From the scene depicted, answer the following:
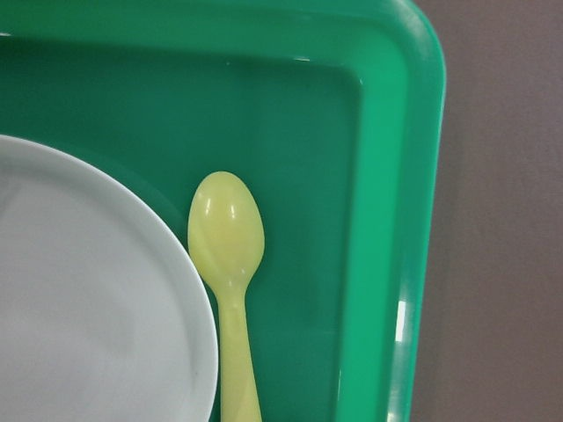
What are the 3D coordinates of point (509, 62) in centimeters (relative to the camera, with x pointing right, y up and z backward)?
(11.1, 7.3, -19.8)

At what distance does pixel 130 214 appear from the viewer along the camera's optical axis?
0.17 metres

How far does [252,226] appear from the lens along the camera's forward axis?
0.18 m

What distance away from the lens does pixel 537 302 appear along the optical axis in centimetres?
21.7

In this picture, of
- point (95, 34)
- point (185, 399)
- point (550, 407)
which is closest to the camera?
point (95, 34)

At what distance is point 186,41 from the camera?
0.17m

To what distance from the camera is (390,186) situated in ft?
0.58

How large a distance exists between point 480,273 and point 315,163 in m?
0.10

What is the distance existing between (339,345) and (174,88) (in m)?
0.14

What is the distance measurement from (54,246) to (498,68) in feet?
0.72

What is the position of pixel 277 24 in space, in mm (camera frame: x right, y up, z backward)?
(-2, 74, -160)

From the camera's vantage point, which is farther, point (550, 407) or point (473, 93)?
point (550, 407)

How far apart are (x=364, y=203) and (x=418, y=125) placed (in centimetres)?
4.2

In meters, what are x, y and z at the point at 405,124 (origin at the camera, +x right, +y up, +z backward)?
(0.051, 0.037, -0.169)

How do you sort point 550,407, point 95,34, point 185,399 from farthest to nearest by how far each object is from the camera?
point 550,407 → point 185,399 → point 95,34

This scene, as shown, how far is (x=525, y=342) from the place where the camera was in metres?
0.22

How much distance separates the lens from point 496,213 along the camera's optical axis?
0.680 ft

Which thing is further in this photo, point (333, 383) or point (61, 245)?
point (333, 383)

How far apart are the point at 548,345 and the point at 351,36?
0.634ft

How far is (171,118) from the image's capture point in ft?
0.59

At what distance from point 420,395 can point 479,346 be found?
4.0 centimetres

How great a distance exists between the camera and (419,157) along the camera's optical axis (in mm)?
168

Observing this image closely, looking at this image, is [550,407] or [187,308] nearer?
[187,308]
